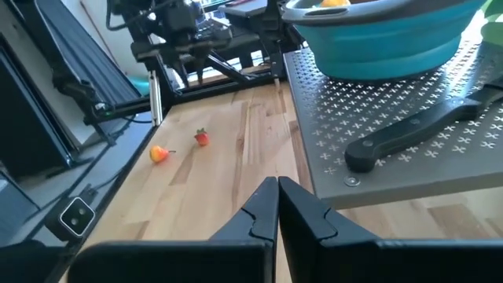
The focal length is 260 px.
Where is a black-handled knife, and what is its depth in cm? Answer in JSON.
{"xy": [411, 130], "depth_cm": 16.3}
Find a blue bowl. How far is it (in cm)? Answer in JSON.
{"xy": [388, 46], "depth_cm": 20.6}
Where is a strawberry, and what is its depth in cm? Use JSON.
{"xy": [201, 137], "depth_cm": 50.2}
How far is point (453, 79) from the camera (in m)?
0.23
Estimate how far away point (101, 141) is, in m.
2.73
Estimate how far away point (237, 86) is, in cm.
69.7
